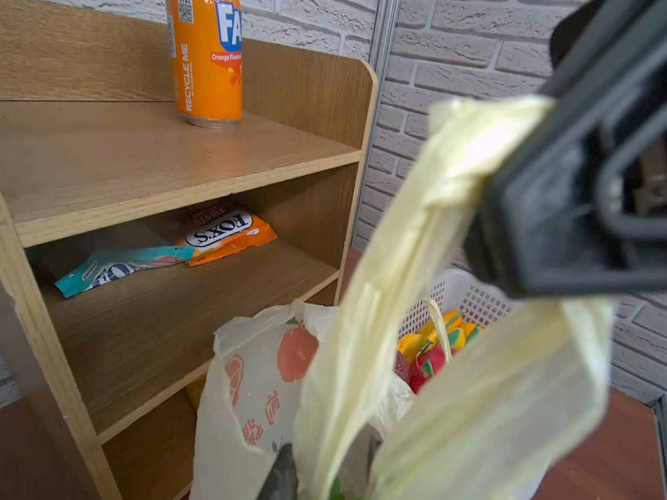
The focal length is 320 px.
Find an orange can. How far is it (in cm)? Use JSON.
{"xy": [204, 4], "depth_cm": 27.6}
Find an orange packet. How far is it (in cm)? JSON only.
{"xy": [219, 229], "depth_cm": 43.6}
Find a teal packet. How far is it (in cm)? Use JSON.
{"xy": [109, 265], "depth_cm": 33.5}
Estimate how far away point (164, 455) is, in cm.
36.4
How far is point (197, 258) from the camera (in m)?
0.398
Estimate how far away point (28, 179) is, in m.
0.178
